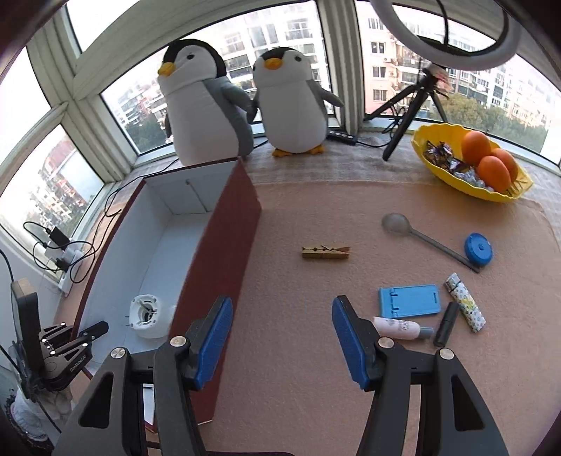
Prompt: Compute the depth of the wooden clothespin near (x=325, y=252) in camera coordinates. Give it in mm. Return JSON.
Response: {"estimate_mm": 258}

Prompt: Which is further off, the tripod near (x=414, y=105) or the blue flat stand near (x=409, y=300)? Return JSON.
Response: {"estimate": "tripod"}

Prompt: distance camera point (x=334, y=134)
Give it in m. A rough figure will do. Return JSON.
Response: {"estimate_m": 0.40}

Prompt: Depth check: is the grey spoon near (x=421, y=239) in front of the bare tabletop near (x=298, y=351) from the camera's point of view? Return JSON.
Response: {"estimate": false}

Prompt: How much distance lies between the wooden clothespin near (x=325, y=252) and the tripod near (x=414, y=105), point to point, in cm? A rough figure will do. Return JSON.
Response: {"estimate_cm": 31}

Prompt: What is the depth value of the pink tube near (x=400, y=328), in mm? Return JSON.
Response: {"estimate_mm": 183}

